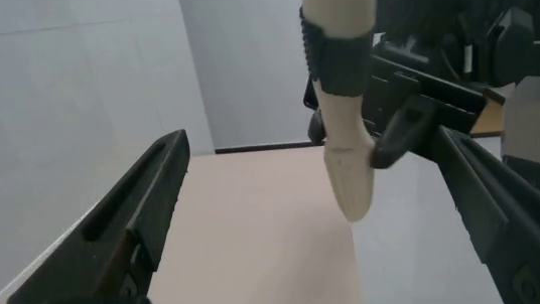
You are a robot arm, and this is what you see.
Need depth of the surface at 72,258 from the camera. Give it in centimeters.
7.5 cm
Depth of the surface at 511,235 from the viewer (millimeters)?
78 mm
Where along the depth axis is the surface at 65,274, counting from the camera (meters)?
0.071 m
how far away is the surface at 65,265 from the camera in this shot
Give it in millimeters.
74 mm
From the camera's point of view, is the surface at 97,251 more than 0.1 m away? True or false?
false
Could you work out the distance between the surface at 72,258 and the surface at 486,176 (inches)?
4.3 in
